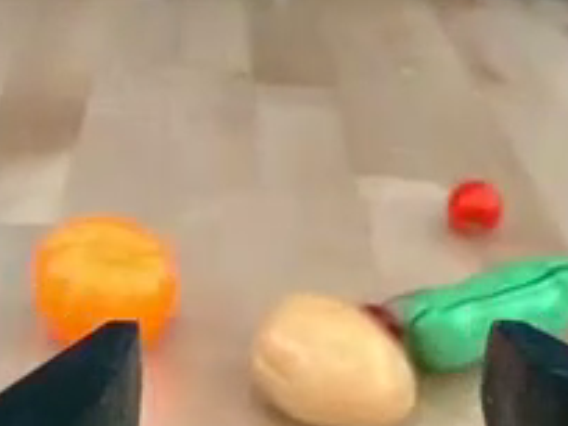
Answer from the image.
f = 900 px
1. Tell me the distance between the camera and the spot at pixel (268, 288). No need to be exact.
~37 centimetres
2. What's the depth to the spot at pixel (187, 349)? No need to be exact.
~34 centimetres
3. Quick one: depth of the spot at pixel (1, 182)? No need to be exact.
~41 centimetres
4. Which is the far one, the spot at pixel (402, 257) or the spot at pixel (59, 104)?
the spot at pixel (59, 104)
